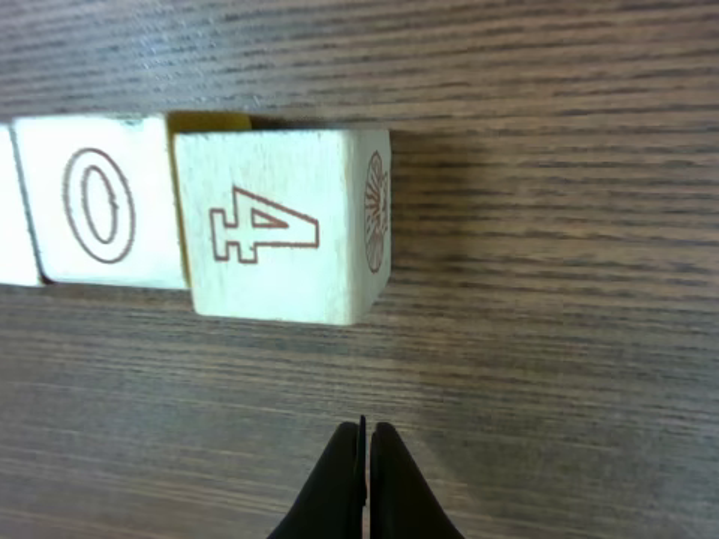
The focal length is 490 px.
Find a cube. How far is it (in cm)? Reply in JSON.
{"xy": [283, 189], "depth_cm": 7.3}
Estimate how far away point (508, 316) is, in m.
0.102
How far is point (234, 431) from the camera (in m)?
0.128
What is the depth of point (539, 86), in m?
0.088
